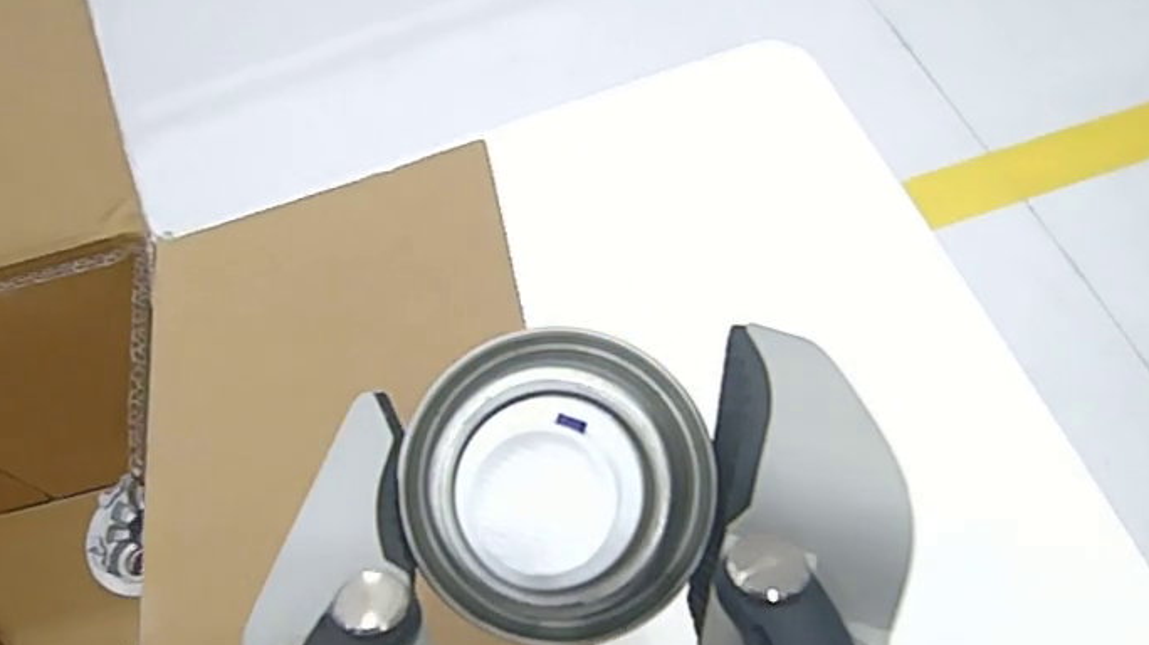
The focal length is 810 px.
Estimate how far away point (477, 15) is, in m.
1.487
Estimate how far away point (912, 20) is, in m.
1.361
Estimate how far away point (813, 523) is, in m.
0.092
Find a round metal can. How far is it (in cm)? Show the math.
Location: (558, 484)
Edge pixels: (398, 487), (714, 487)
Size in pixels = 714 - 398 = 316 px
True size ~ 3.9 cm
Distance from the camera = focal length * true size / size in pixels = 810 * 3.9 / 316 = 10.0 cm
